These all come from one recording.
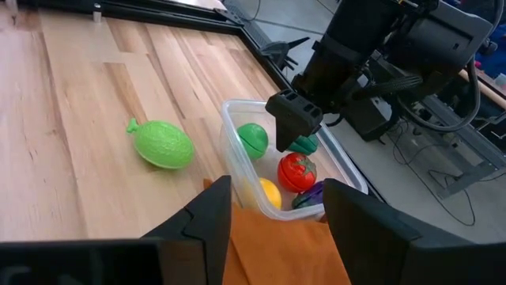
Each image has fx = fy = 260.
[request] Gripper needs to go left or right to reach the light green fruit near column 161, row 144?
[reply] left
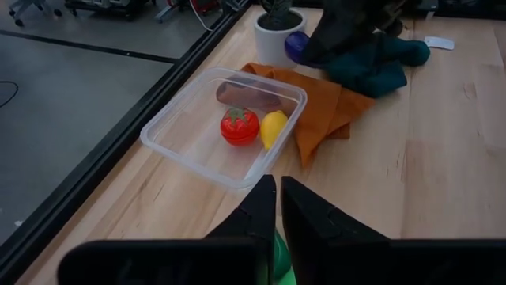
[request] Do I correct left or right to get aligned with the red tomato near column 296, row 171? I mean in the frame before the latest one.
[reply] right
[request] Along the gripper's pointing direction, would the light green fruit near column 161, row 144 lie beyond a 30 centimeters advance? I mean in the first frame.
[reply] no
